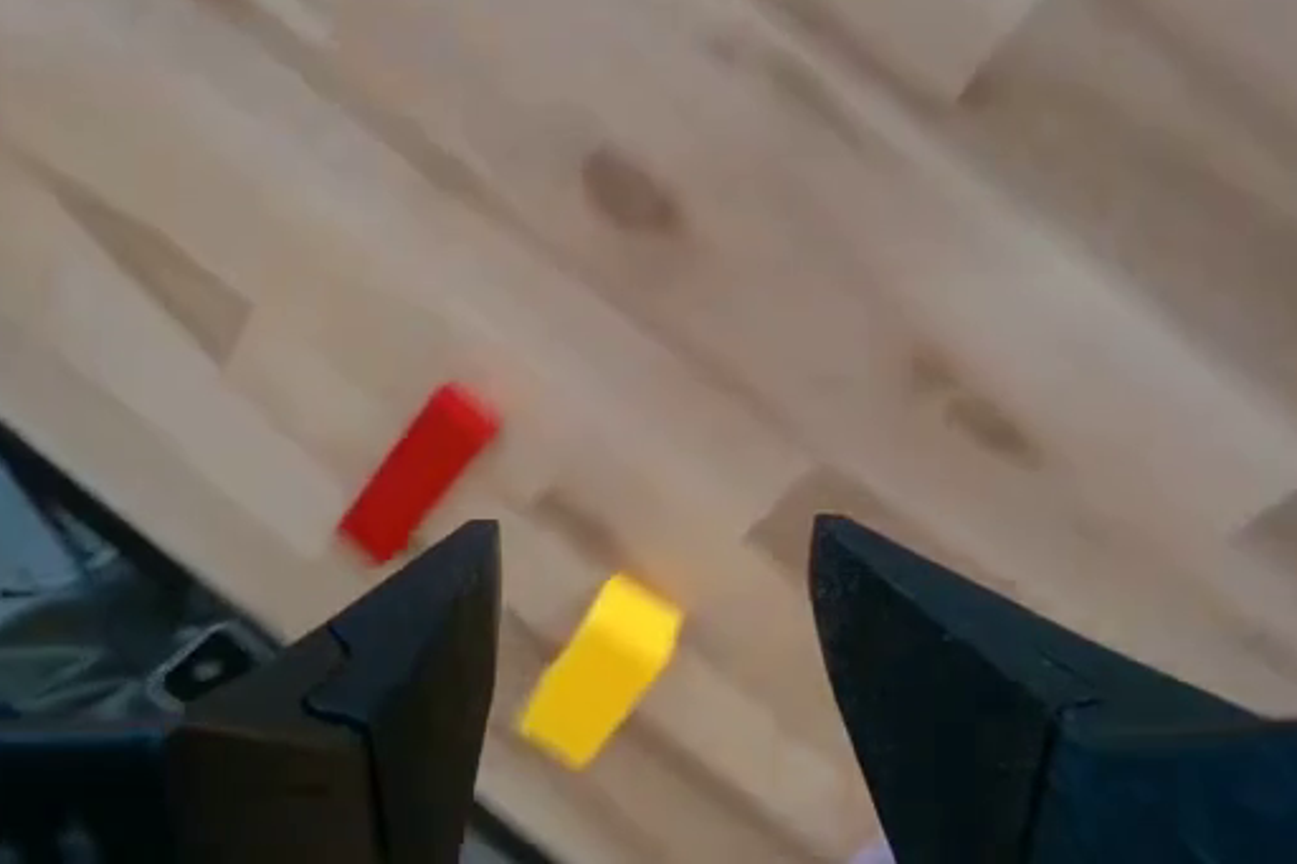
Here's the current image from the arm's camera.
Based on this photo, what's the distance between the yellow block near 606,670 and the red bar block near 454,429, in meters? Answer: roughly 0.097 m
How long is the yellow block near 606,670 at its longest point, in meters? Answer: roughly 0.069 m
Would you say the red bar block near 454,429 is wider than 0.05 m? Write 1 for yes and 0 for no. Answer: 0
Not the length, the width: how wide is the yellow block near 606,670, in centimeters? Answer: roughly 2.9 cm
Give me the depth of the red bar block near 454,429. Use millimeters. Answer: roughly 280 mm
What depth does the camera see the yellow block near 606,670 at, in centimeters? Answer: roughly 28.0 cm
